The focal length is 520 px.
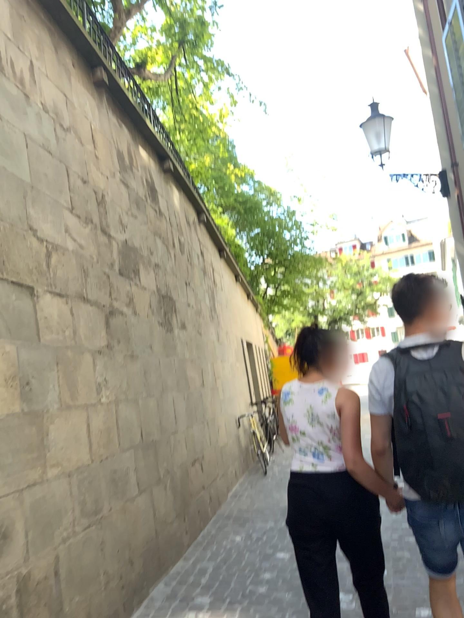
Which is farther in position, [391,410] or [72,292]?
[72,292]

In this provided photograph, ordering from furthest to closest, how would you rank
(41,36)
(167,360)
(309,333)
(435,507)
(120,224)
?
(167,360) → (120,224) → (41,36) → (309,333) → (435,507)

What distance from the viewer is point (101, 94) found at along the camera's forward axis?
471 cm

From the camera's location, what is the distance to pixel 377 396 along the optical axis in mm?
2012

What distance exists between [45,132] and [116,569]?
2.81m

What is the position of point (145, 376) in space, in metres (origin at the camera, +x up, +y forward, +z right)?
(-0.58, 4.32, -0.73)

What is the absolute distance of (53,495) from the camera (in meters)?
2.70

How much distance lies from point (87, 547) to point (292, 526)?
1.37m

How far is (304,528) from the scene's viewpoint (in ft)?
7.15

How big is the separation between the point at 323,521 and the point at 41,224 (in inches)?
87.1

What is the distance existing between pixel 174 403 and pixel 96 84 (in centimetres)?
299

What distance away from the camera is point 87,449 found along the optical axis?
3.15 m

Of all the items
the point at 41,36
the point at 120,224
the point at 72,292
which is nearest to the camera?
the point at 72,292

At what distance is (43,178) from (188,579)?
3.02 meters

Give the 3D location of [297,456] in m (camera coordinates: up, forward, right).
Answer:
(-0.66, 2.29, 0.28)

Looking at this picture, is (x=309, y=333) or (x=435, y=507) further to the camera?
(x=309, y=333)

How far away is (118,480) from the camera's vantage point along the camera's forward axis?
3.51 meters

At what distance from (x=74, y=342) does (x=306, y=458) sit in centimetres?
167

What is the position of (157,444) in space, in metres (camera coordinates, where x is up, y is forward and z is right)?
(-1.15, 4.36, -0.64)

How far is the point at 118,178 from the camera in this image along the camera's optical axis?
15.1ft

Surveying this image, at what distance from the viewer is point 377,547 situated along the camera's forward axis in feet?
7.38

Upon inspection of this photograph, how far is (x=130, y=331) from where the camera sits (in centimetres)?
420

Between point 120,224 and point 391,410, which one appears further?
point 120,224
